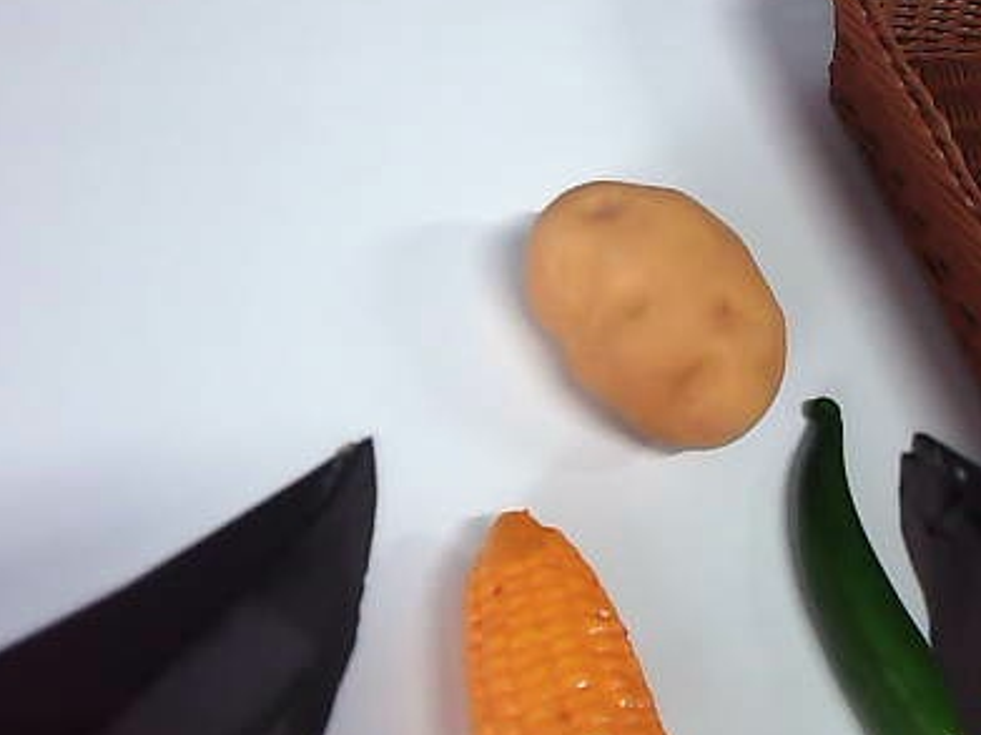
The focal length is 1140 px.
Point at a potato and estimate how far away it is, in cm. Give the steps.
Pixel: (653, 297)
Endpoints: (581, 185), (737, 437)
Size in the image = √((737 − 581)² + (437 − 185)²) = 296 px
Real size ≈ 8.9 cm
Depth = focal length × real size ÷ size in the image = 1140 × 8.9 ÷ 296 = 34.3 cm
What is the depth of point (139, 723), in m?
0.081
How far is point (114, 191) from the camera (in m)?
0.342
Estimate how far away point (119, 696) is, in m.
0.079
